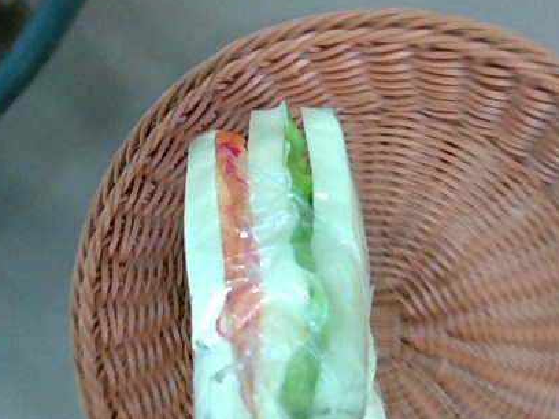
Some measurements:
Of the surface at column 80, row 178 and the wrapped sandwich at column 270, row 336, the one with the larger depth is the surface at column 80, row 178.
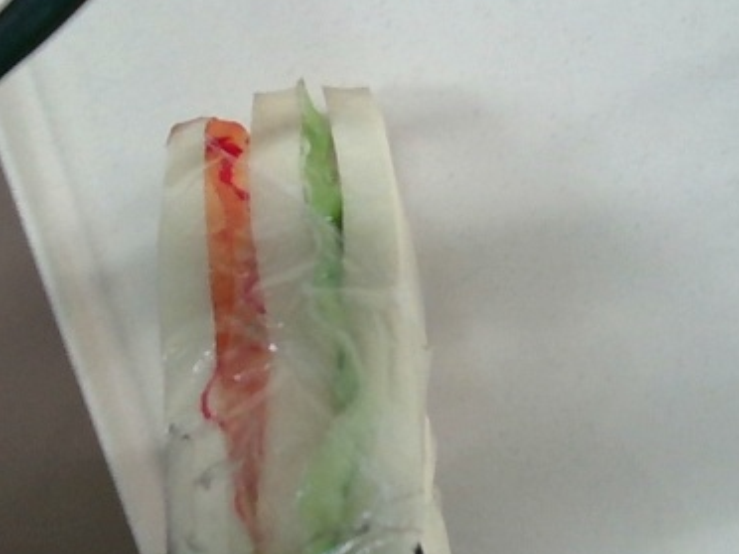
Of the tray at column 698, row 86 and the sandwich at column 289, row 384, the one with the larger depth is the tray.
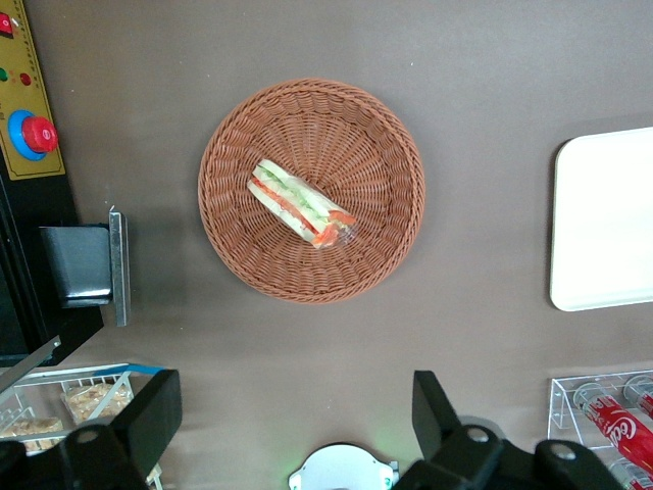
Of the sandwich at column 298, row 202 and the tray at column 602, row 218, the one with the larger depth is the tray.
